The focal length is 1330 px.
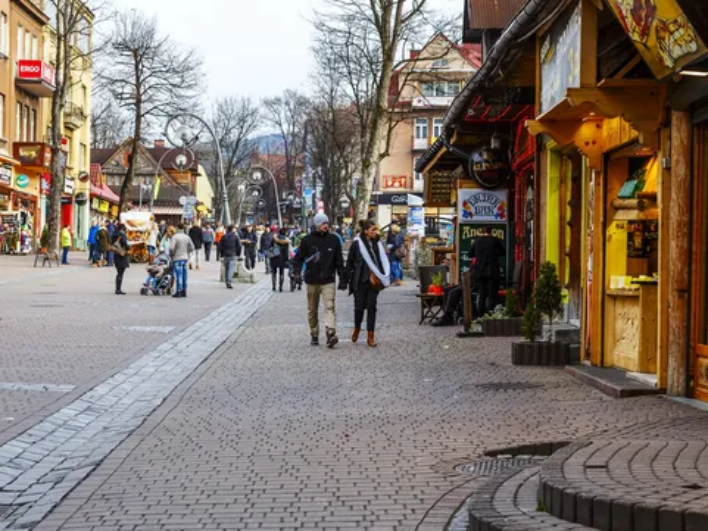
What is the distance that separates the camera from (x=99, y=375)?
44.7ft

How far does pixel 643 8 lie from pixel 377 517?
16.2 feet

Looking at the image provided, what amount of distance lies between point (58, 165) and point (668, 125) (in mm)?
39443

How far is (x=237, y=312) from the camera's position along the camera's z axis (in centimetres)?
2528

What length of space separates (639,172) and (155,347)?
714 cm

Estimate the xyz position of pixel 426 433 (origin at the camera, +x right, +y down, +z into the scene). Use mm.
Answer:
(522, 1215, 9598)

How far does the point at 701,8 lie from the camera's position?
9.06 m

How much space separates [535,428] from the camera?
9.57 m

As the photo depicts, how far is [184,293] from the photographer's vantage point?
29760 mm

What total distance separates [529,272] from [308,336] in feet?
12.3

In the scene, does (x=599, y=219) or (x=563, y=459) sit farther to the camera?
(x=599, y=219)

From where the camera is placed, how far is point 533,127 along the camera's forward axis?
44.4ft

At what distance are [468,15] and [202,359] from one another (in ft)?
46.9

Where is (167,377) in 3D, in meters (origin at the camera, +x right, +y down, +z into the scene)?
(-1.96, 1.18, 13.91)

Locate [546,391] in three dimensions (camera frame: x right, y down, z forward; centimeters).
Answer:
(172, 113, 1186)

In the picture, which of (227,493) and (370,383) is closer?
(227,493)

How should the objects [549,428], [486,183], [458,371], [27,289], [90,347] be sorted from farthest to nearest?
[27,289], [486,183], [90,347], [458,371], [549,428]

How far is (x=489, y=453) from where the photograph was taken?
8663 millimetres

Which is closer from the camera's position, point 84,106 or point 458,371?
point 458,371

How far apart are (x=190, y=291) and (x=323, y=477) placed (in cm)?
2491

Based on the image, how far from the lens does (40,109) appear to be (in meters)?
63.7

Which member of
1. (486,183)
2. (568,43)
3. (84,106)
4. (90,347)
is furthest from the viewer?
(84,106)

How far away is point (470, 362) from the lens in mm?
14892
